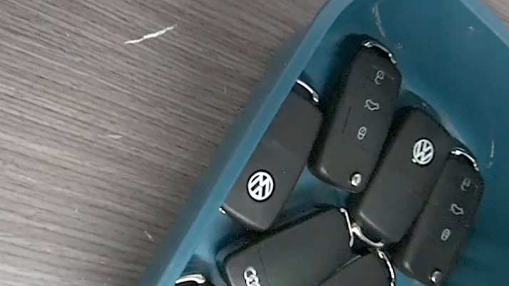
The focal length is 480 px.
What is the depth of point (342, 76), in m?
0.227
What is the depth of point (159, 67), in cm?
22.1
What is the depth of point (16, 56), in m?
0.203
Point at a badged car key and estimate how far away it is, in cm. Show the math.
Pixel: (358, 116)
Endpoints: (333, 184), (385, 50)
Apparent size = sqrt((385 - 333)^2 + (184 - 50)^2) = 144 px
Actual size: about 6.6 cm
Depth = focal length * actual size / apparent size = 480 * 6.6 / 144 = 22.0 cm
